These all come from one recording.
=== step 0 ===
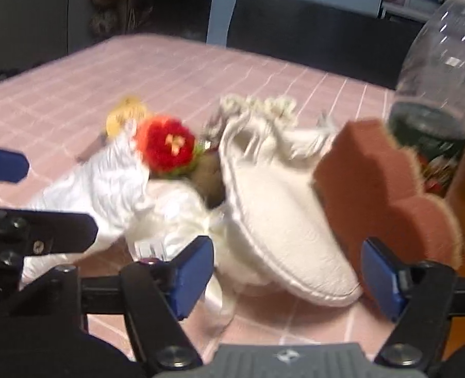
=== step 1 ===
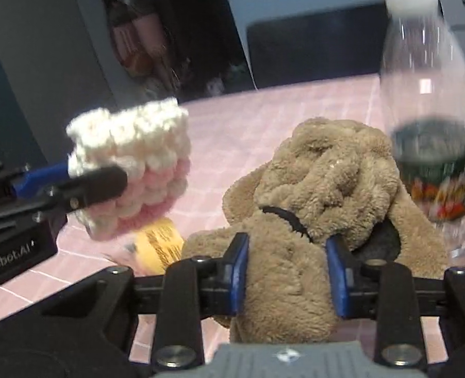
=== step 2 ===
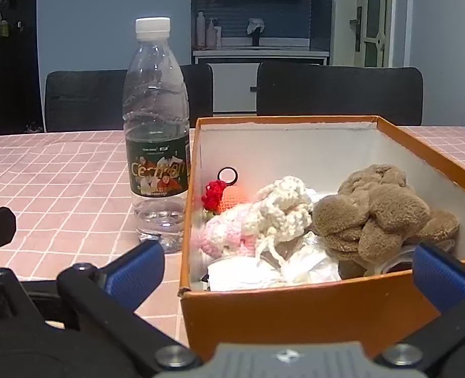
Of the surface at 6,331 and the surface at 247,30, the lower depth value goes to the surface at 6,331.
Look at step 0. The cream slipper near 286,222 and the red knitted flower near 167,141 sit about 90 millimetres from each other.
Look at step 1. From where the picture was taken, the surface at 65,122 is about 2465 millimetres away.
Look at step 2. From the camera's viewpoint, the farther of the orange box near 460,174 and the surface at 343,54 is the surface at 343,54.
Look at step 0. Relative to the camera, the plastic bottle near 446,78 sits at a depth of 202 millimetres.
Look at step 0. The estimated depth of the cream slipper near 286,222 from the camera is 212 millimetres.
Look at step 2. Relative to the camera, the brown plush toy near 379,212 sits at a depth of 245 millimetres.
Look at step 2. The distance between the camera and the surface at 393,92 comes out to 857 millimetres.
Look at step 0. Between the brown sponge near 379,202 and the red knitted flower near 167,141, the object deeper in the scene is the red knitted flower.
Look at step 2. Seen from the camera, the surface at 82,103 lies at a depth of 842 millimetres.
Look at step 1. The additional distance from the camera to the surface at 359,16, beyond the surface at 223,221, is 219 millimetres.
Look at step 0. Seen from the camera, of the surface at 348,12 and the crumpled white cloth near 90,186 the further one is the surface at 348,12.
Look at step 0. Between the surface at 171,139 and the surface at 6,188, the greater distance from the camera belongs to the surface at 6,188.
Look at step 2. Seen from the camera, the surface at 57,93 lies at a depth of 839 millimetres.
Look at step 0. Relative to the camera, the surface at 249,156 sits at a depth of 238 millimetres.
